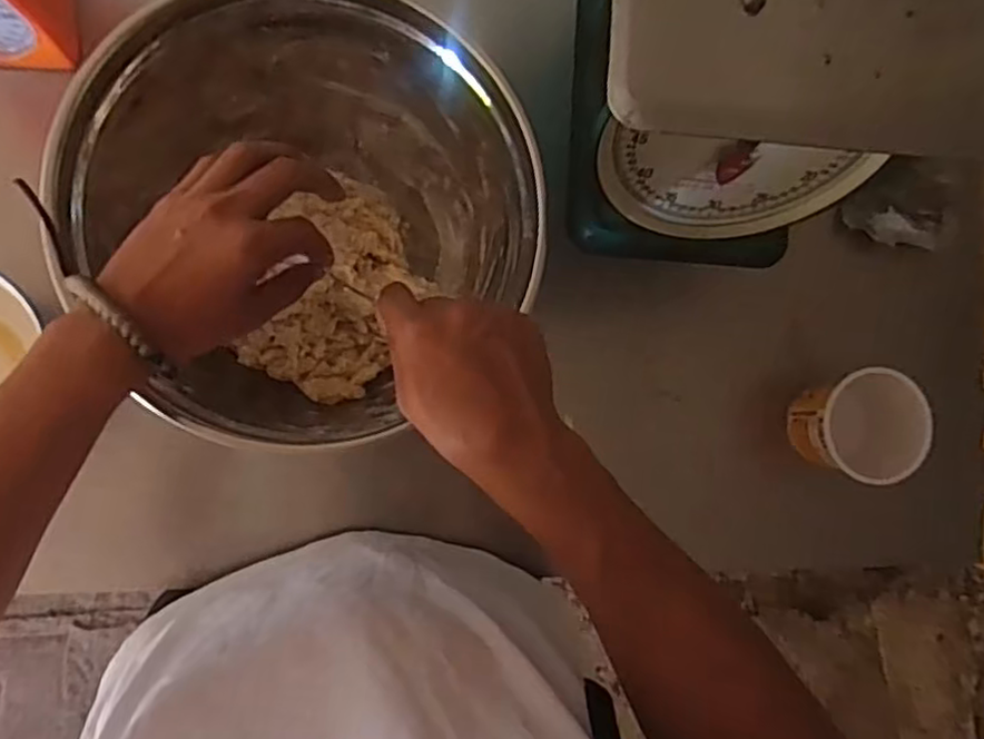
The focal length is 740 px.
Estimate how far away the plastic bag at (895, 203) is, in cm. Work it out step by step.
Opposite edges: (838, 206), (947, 206)
Actual span ≈ 10.0 cm
Span in pixels = 947 - 838 = 109 px
Distance from the camera = focal length * actual span / span in pixels = 740 * 10.0 / 109 = 67.9 cm
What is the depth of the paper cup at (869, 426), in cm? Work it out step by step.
Opposite edges: (786, 426), (934, 426)
Actual span ≈ 13.3 cm
Span in pixels = 934 - 786 = 148 px
Distance from the camera = focal length * actual span / span in pixels = 740 * 13.3 / 148 = 66.5 cm
